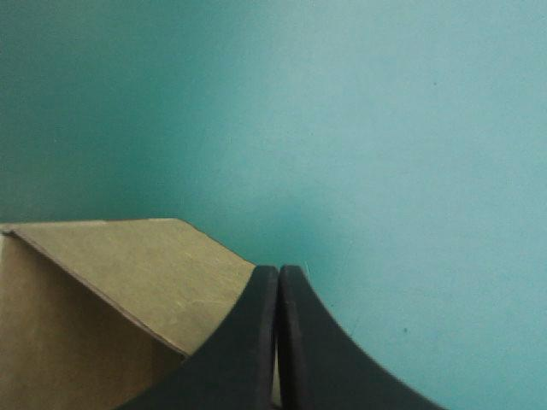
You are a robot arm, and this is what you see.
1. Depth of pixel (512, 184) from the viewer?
284 mm
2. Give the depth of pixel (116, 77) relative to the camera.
301 mm
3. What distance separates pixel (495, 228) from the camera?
283 mm
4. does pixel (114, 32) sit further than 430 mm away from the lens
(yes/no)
No
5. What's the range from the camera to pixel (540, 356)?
278 mm
